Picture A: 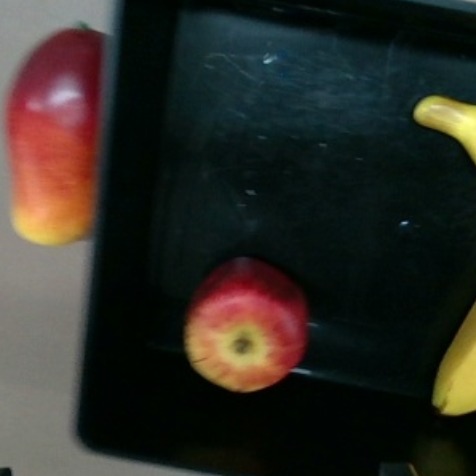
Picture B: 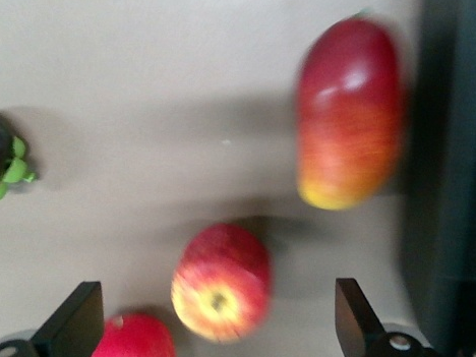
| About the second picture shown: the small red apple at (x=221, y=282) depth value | 24.8 cm. |
